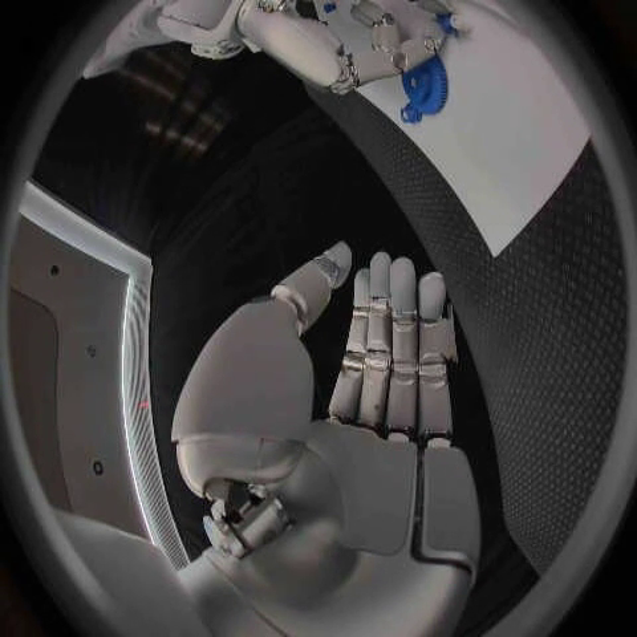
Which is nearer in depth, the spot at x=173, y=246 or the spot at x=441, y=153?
The spot at x=441, y=153.

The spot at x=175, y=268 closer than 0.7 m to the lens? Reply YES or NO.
NO.

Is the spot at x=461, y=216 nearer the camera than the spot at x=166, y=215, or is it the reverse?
The spot at x=461, y=216.

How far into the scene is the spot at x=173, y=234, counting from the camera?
1.31 m.

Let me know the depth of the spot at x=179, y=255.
1.25 m.

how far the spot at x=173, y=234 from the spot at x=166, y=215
0.19 m.

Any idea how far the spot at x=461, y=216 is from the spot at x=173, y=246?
1.97 m.

